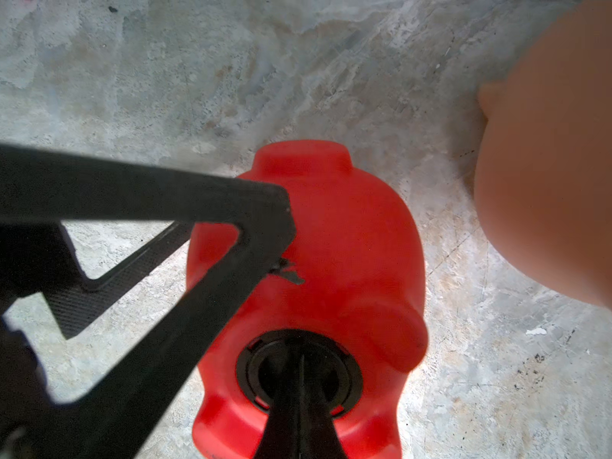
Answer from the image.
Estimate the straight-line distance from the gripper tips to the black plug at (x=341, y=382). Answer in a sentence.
The distance separating the black plug at (x=341, y=382) from the fingertips is 0.7 in.
